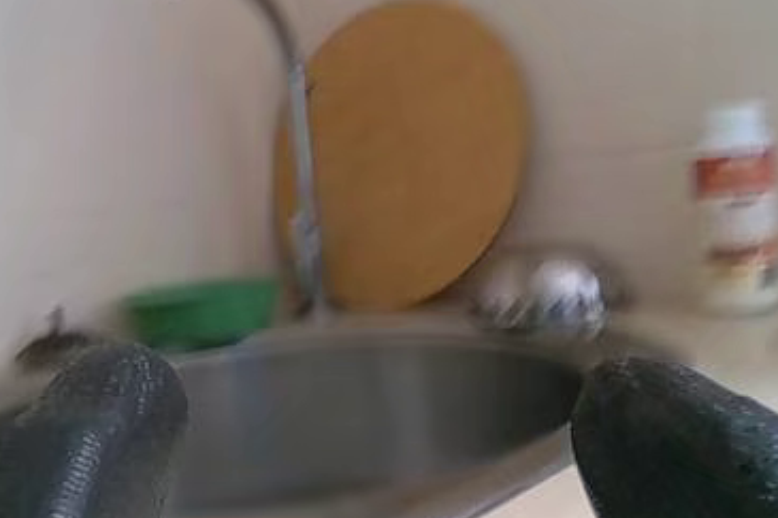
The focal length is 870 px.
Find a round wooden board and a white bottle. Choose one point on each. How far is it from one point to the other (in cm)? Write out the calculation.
Round wooden board: at (418, 103), depth: about 78.1 cm
White bottle: at (736, 154), depth: about 55.2 cm
Offset in the image plane: about 19.7 cm
Depth offset = 78.1 - 55.2 = 22.9 cm
Total distance = sqrt(offset in the image plane^2 + depth offset^2) = sqrt(19.7^2 + 22.9^2) = 30.2 cm
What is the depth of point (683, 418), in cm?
8.1
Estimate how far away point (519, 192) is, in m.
0.74
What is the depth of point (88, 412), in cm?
7.9
